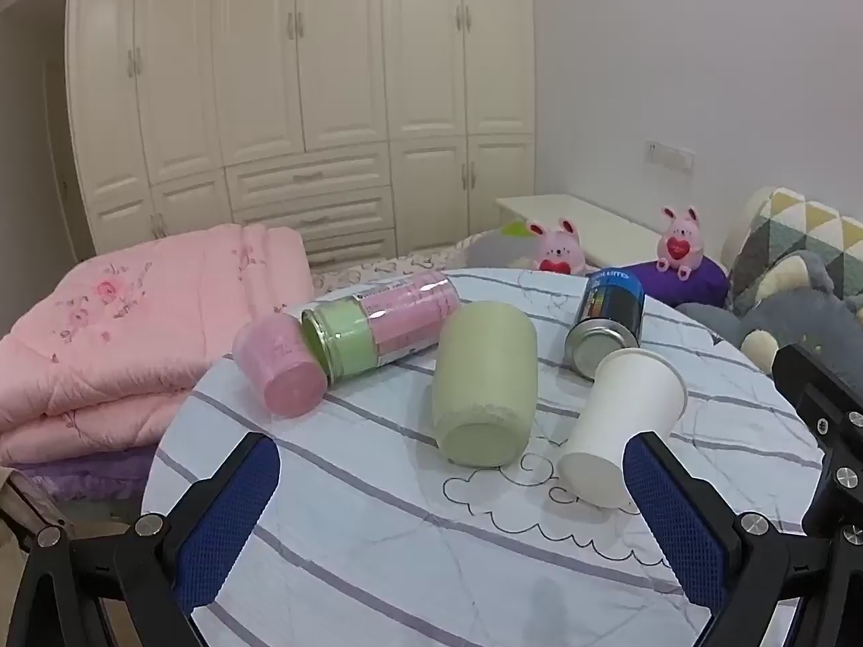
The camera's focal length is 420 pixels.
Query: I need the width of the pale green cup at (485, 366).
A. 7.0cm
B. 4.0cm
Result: A
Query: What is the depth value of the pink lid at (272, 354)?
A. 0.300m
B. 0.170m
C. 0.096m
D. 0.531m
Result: A
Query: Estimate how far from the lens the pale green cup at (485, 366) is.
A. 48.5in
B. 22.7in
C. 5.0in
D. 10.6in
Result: D
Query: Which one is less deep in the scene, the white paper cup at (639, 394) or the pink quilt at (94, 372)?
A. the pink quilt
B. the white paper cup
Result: B
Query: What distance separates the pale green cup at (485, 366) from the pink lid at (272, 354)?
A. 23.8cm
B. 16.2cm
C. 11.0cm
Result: B
